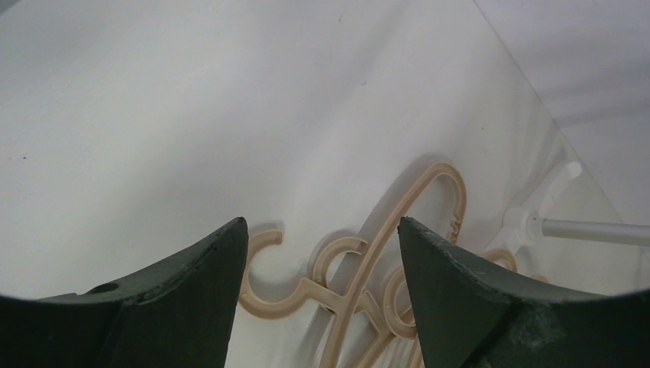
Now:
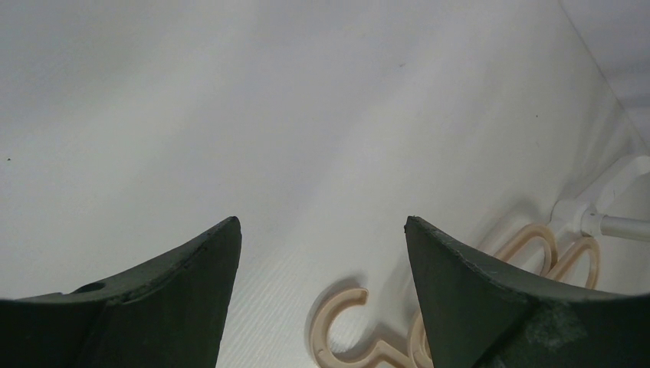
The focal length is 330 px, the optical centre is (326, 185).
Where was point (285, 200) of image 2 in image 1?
[265, 199]
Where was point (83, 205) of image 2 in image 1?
[86, 200]
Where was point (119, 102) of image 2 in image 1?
[120, 111]
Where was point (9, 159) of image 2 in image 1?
[21, 159]
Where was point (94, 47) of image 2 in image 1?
[100, 64]
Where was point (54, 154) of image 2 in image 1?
[62, 155]
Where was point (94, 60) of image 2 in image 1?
[100, 75]
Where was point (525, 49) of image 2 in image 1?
[471, 74]
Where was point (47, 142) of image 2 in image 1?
[56, 145]
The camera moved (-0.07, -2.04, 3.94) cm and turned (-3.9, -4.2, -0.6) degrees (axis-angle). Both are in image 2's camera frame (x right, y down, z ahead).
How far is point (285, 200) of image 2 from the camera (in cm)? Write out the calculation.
Match in image 1: (265, 199)
Lens distortion: small
Without the rotation = (265, 199) rotated by (3.9, 4.2, 0.6) degrees = (290, 176)
Parallax in y = 176 − 200 = -24 px
Pixels from centre = 176 − 185 = -9 px
Depth = (focal length × move down − pixels from centre × move ahead) ÷ parallax = (330 × (-2.04) − (-9) × 3.94) ÷ (-24) = (-673.2 − (-35.46)) ÷ (-24) = -637.74 ÷ (-24) = 26.6 cm
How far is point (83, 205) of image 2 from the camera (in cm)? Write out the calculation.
Match in image 1: (86, 200)
Lens distortion: small
Without the rotation = (86, 200) rotated by (3.9, 4.2, 0.6) degrees = (121, 175)
Parallax in x = 121 − 83 = 38 px
Pixels from centre = 121 − 326 = -205 px
Depth = (focal length × move right − pixels from centre × move ahead) ÷ parallax = (330 × (-0.07) − (-205) × 3.94) ÷ 38 = (-23.1 − (-807.7)) ÷ 38 = 784.6 ÷ 38 = 20.6 cm
